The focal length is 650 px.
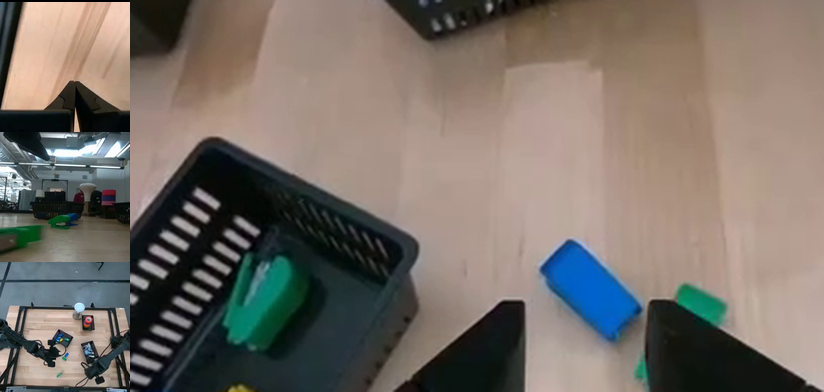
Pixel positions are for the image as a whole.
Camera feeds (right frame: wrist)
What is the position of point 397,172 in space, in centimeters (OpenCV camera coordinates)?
(-3.6, -1.1, 30.9)

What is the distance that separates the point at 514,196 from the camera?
28.7 cm

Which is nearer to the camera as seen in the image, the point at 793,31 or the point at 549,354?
the point at 549,354

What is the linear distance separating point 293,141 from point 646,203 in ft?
0.584

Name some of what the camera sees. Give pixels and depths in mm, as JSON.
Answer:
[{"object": "small blue block", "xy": [592, 290], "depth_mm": 239}]

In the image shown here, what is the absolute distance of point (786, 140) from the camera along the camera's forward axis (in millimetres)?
265

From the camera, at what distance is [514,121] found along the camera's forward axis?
30.5 cm

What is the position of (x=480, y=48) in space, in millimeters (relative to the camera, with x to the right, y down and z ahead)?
(2, -74, 330)

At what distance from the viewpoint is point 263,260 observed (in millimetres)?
301

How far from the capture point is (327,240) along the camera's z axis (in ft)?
0.915

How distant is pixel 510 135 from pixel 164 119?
0.642 feet

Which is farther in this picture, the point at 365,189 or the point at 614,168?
the point at 365,189

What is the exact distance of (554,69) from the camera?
313 millimetres

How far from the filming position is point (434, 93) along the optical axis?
325mm

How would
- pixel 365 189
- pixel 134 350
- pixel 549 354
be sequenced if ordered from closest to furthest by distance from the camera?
1. pixel 549 354
2. pixel 134 350
3. pixel 365 189

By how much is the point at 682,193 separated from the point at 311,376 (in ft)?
0.564

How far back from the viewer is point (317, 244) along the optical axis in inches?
11.65
